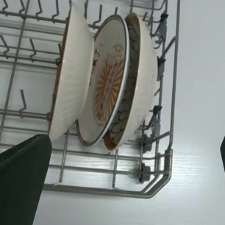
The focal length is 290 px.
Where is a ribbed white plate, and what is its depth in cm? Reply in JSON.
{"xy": [70, 78], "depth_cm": 33.1}
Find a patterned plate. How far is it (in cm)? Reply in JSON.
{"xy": [109, 81], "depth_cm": 40.2}
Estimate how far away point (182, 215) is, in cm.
52.5
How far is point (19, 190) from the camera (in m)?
0.113
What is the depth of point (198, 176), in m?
0.550
